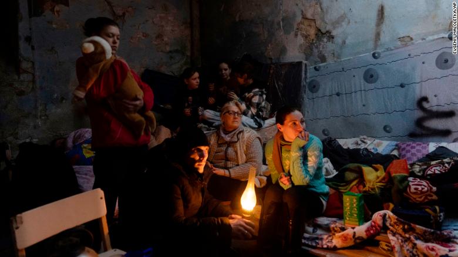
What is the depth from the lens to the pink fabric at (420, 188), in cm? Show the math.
Edge pixels: (403, 193), (436, 193)
Physical size parallel to the image plane ≈ 28.1 cm
Size in pixels = 436 − 403 = 33 px
Focal length ≈ 360 px
Distance = focal length × physical size / size in pixels = 360 × 28.1 / 33 = 306.5 cm
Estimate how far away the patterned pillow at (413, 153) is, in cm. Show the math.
Edge pixels: (397, 150), (429, 151)
Physical size parallel to the image plane ≈ 36.7 cm
Size in pixels = √((429 − 397)² + (151 − 150)²) = 32 px
Distance = focal length × physical size / size in pixels = 360 × 36.7 / 32 = 412.9 cm
